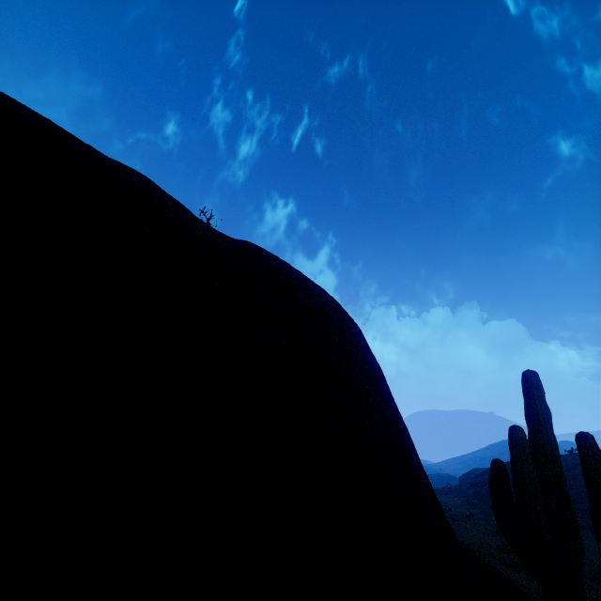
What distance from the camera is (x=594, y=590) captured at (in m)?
8.16

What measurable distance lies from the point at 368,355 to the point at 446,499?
34651 millimetres

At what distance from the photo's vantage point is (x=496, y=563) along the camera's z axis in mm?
9188

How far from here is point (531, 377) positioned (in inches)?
233

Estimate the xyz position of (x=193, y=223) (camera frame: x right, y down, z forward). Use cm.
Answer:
(-88, -64, 249)

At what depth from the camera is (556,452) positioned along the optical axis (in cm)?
523

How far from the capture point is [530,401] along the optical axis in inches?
227

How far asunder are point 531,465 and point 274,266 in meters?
5.40

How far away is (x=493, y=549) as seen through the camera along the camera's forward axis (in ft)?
35.1

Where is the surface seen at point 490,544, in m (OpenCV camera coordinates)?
(7.69, 9.85, 12.15)

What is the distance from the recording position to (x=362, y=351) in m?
4.21

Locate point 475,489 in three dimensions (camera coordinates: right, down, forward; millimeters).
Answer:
(17002, 18369, 29172)

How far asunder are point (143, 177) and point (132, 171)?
0.21 m

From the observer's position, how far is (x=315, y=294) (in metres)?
4.93

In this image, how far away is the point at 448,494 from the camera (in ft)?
111
